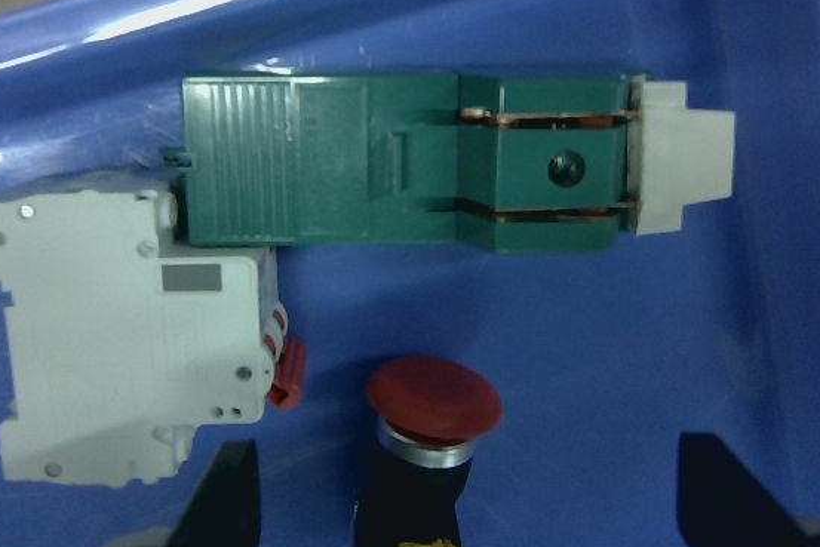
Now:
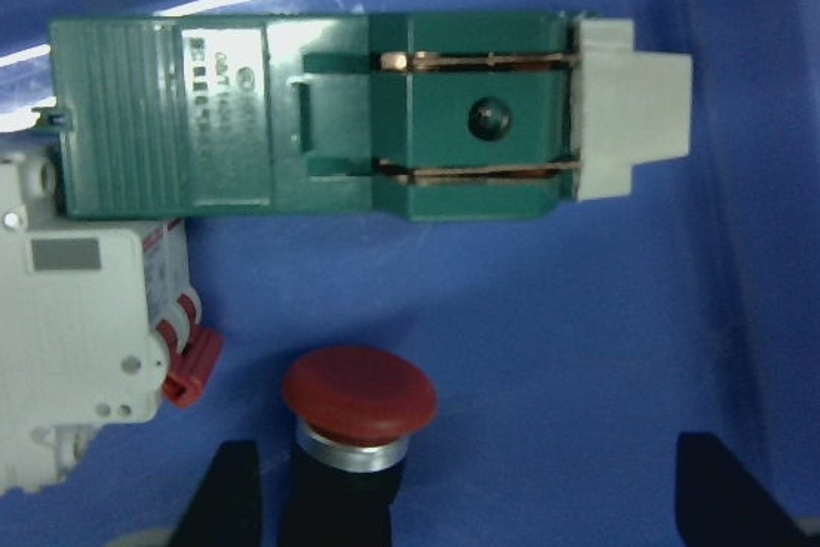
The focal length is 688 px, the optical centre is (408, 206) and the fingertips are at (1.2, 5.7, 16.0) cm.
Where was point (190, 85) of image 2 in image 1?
[302, 133]
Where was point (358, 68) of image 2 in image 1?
[448, 121]
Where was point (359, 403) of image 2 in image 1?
[435, 408]
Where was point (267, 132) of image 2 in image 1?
[368, 174]
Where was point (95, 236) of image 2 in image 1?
[218, 262]
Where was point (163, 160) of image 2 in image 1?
[276, 197]
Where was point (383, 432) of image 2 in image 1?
[455, 434]
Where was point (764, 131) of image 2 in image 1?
[788, 154]
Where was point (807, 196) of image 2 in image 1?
out of view
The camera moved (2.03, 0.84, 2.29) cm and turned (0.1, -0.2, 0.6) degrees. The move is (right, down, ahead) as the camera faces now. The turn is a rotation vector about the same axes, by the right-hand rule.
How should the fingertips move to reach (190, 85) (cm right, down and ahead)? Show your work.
Same point in image 1: (302, 133)
Lens distortion: small
Corrected for the turn = (302, 133) rotated by (-0.1, 0.2, -0.6) degrees = (304, 135)
Disparity in x = 304 - 190 = 114 px
Pixels from centre = 304 - 408 = -104 px
Depth = (focal length * move right - pixels from centre * move ahead) / disparity = (688 * 2.03 - (-104) * 2.29) / 114 = (1396.64 - (-238.16)) / 114 = 1634.8 / 114 = 14.3 cm
Right of the camera = (x - centre x) * depth / focal length = (190 - 408) * 14.3 / 688 = -4.5 cm
Down from the camera = (y - centre y) * depth / focal length = (85 - 206) * 14.3 / 688 = -2.5 cm
Offset = (right, down, depth) - fingertips = (-4.5, -2.5, 14.3) - (1.2, 5.7, 16.0) = (-5.7, -8.2, -1.7) cm
Between the fingers? no
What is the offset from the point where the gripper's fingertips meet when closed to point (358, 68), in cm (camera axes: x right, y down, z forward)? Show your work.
Same point in image 1: (448, 121)
Lens distortion: small
Corrected for the turn = (448, 121) rotated by (-0.1, 0.2, -0.6) degrees = (450, 122)
Disparity in x = 450 - 358 = 92 px
Pixels from centre = 450 - 408 = 42 px
Depth = (focal length * move right - pixels from centre * move ahead) / disparity = (688 * 2.03 - 42 * 2.29) / 92 = (1396.64 - 96.18) / 92 = 1300.46 / 92 = 14.1 cm
Right of the camera = (x - centre x) * depth / focal length = (358 - 408) * 14.1 / 688 = -1.0 cm
Down from the camera = (y - centre y) * depth / focal length = (68 - 206) * 14.1 / 688 = -2.8 cm
Offset = (right, down, depth) - fingertips = (-1.0, -2.8, 14.1) - (1.2, 5.7, 16.0) = (-2.2, -8.5, -1.9) cm
Between the fingers? no
